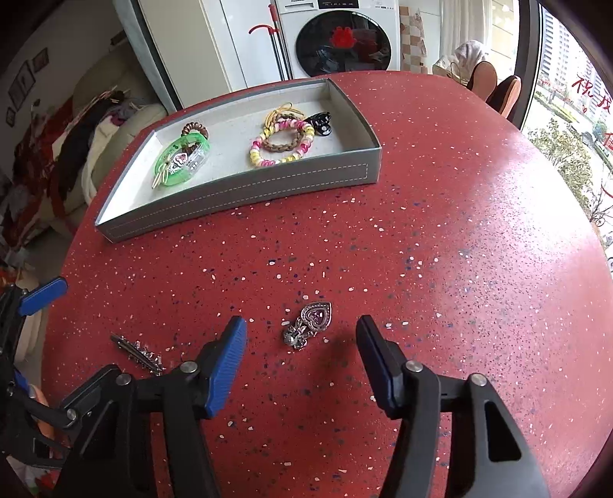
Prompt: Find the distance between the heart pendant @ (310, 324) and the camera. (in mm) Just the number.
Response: 132

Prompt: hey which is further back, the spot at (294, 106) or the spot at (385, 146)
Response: spot at (294, 106)

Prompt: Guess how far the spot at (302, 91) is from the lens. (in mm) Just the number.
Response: 275

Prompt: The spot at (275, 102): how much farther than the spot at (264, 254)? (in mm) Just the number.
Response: 120

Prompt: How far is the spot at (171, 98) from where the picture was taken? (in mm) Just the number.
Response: 799

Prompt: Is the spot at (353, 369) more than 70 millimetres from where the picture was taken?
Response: Yes.

